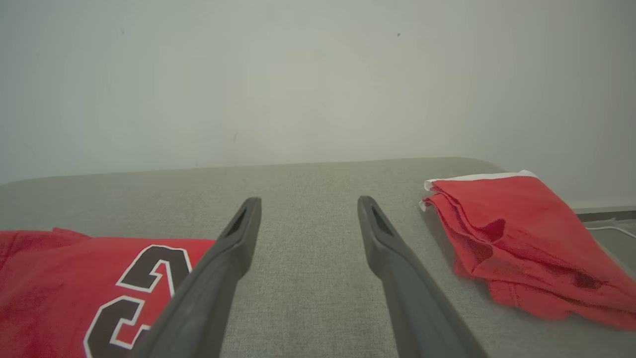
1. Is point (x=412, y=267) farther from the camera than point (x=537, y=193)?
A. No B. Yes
A.
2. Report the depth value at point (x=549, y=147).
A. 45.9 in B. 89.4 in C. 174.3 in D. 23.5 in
D.
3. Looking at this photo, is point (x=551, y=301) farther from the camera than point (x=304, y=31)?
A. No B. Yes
A.
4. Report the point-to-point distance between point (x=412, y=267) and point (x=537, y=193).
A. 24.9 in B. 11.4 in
B.
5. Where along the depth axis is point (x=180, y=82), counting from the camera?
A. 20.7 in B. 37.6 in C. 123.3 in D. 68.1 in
A.
